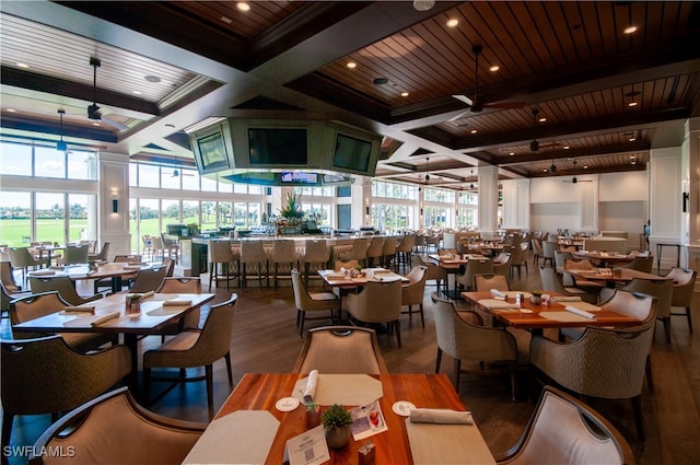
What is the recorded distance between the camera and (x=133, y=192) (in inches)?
497

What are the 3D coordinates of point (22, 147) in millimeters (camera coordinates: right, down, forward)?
(-9917, -2583, 9867)

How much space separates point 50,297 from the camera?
3121 millimetres

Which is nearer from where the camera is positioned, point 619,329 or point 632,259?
point 619,329

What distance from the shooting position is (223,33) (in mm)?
4207

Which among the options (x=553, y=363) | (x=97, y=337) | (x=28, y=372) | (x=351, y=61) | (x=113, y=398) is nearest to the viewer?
(x=113, y=398)

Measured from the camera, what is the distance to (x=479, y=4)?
362cm

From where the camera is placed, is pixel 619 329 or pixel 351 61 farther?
pixel 351 61

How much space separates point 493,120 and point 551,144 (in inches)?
154

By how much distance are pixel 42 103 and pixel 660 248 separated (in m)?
15.2

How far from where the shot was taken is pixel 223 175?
8.43m

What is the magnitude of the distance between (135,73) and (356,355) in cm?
586

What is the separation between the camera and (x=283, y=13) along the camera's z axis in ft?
12.4

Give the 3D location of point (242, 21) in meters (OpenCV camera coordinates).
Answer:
(-1.31, -2.57, 3.96)

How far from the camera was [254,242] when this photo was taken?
7051mm

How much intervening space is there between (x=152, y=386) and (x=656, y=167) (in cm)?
1257

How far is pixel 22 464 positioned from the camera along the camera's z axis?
211 centimetres

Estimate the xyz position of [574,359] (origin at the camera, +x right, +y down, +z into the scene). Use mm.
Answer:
(1601, 904, 2322)

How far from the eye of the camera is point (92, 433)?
4.02 ft

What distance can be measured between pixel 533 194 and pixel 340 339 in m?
17.6

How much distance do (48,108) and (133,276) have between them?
5.25 meters

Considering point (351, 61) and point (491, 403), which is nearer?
point (491, 403)

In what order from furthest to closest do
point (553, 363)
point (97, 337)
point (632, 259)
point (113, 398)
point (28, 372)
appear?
point (632, 259), point (97, 337), point (553, 363), point (28, 372), point (113, 398)
